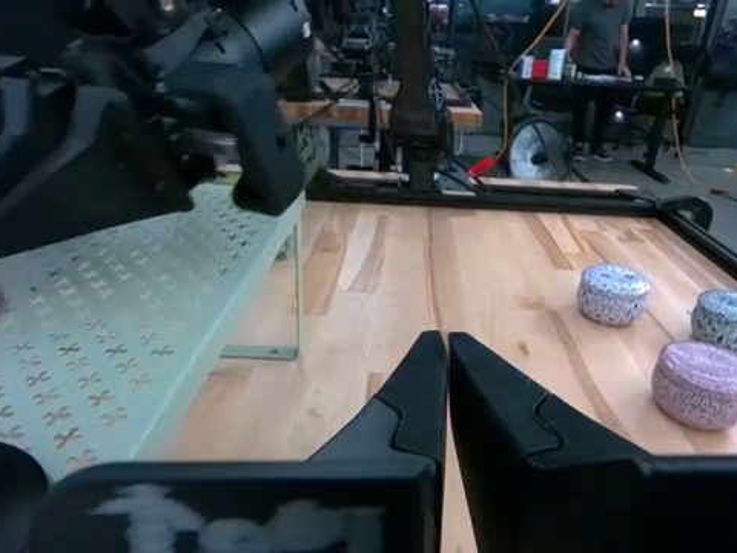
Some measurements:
Operator: Tell me the distance from the viewpoint to the spot at pixel (340, 343). Answer in millimeters. Format: JSON
Robot: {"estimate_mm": 423}
Operator: Tell me the distance from the viewpoint to the spot at pixel (326, 314). Answer in millimeters. Format: JSON
Robot: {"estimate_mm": 464}
Operator: Tell me the distance from the viewpoint to the spot at pixel (260, 309). Answer in millimeters. Format: JSON
Robot: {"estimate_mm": 471}
Operator: Tell me the distance from the viewpoint to the spot at pixel (475, 209). Answer in millimeters. Format: JSON
Robot: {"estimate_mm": 736}
Operator: Tell me the distance from the viewpoint to the spot at pixel (571, 437). Answer in millimeters. Format: JSON
Robot: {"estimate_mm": 62}
